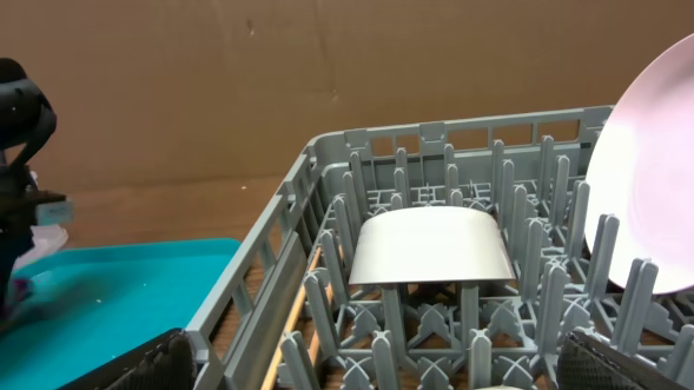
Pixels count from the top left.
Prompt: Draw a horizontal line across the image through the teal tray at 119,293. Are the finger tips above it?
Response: No

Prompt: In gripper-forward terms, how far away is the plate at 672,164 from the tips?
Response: 21.1 centimeters

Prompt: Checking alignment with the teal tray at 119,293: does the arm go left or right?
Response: Left

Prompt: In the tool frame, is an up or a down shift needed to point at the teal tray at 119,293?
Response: Down

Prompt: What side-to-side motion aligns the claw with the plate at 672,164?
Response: 22.9 centimeters right

